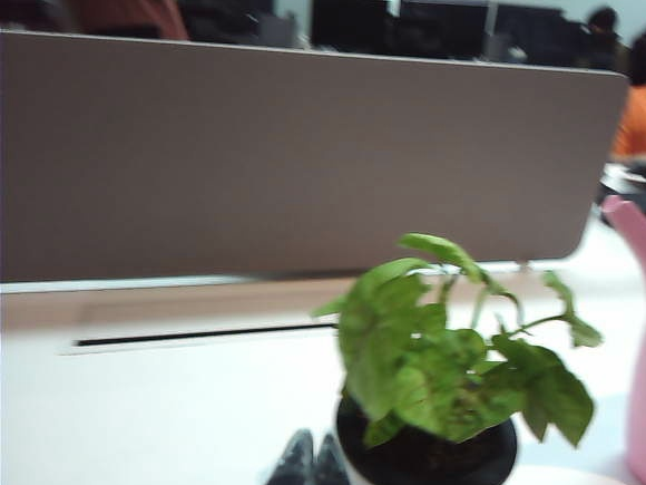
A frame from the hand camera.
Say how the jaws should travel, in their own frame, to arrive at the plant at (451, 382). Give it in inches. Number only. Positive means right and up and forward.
2.1, -4.6, 5.6
